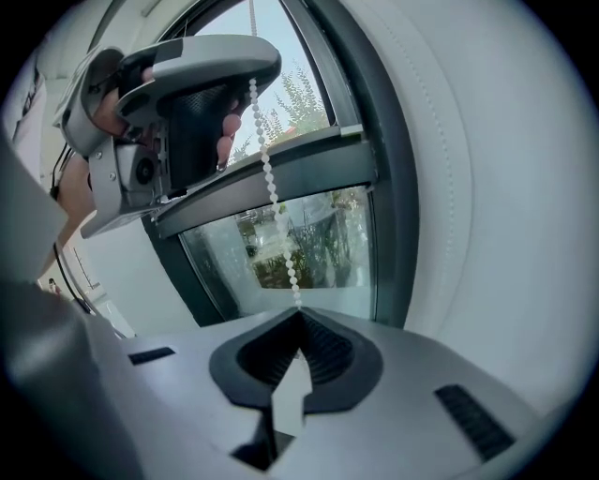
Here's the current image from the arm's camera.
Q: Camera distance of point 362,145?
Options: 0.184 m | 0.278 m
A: 0.184 m
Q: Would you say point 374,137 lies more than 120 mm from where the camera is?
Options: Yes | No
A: Yes
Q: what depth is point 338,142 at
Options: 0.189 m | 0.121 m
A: 0.189 m
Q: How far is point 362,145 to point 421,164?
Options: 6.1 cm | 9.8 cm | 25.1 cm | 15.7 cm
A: 9.8 cm
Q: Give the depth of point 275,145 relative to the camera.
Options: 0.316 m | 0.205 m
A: 0.205 m
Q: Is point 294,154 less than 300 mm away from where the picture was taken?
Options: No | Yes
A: Yes
